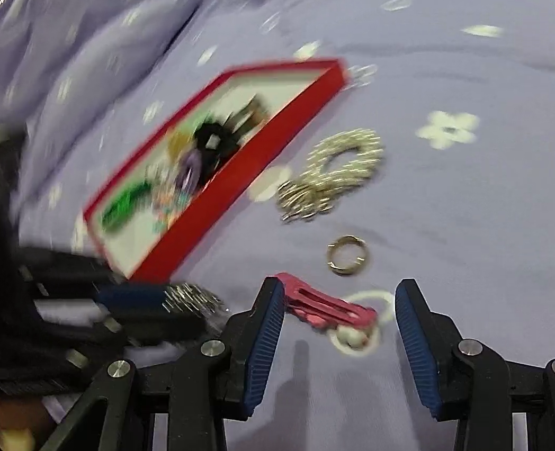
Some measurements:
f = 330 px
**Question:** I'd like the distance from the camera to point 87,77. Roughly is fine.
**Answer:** 616 millimeters

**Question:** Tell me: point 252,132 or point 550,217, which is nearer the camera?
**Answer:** point 550,217

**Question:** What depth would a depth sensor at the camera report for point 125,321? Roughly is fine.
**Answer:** 141 millimeters

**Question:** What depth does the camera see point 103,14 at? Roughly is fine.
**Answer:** 706 millimeters

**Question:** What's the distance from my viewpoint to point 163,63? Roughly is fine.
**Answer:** 667 millimeters

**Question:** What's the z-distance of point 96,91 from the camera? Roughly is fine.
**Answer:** 634 millimeters

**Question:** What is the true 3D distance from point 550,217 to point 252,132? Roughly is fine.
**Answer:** 268 millimeters

